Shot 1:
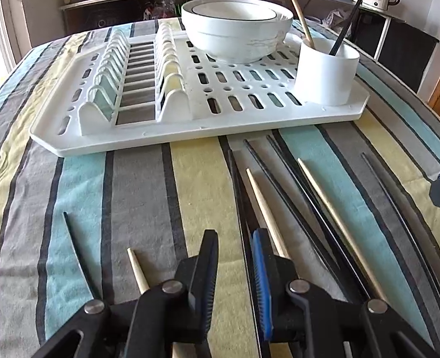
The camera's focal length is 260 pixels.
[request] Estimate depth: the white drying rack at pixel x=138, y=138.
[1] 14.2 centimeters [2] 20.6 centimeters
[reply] 2
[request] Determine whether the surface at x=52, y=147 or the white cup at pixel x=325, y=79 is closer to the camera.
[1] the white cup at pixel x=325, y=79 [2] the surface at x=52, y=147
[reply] 2
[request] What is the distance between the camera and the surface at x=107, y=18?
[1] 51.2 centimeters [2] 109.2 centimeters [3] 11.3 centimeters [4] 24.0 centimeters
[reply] 2
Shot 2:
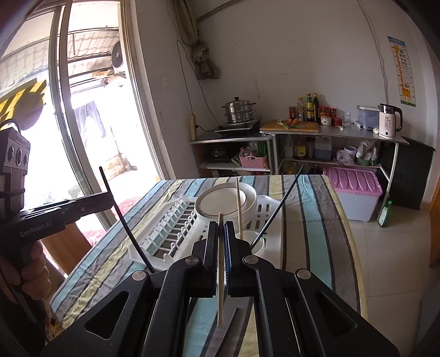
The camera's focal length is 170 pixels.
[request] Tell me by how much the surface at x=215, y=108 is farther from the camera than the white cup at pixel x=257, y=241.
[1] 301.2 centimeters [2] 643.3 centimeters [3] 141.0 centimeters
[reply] 3
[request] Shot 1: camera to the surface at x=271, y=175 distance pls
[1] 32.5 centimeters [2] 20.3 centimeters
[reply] 2
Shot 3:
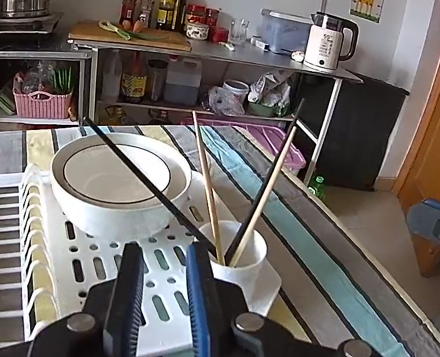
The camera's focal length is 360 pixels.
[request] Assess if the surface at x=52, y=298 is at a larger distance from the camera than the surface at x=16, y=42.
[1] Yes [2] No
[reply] 2
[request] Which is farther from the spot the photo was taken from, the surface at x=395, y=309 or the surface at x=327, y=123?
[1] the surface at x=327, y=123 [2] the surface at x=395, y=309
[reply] 1
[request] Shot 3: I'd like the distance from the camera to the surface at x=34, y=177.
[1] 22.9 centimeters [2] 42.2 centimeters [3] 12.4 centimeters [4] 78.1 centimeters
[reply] 2
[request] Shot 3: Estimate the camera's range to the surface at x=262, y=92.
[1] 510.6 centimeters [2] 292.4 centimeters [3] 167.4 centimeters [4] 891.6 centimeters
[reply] 3
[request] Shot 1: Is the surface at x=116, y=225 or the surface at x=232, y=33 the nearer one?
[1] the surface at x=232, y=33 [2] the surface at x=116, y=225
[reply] 2
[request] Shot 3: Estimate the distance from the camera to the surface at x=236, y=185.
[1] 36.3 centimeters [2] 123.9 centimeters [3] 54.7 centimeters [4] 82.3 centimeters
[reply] 3
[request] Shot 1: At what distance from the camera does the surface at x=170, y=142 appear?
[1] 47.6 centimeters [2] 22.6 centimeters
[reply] 2
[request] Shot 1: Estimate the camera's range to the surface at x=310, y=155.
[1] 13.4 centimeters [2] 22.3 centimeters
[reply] 2
